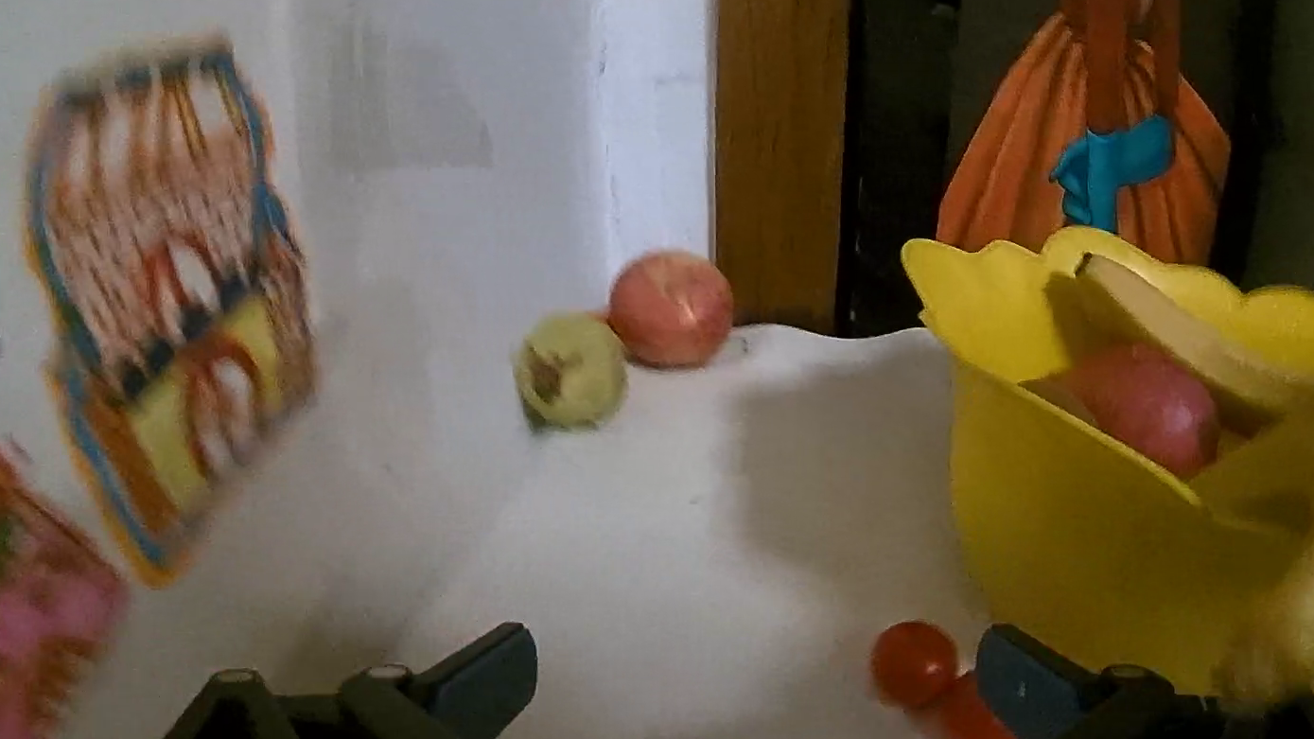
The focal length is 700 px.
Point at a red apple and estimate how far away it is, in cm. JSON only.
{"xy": [671, 309], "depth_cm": 35.4}
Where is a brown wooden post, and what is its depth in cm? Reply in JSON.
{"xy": [778, 59], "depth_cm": 35.4}
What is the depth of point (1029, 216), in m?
0.71
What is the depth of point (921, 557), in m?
0.25
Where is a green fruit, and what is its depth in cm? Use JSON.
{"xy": [568, 369], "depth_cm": 30.0}
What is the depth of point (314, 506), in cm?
16.4
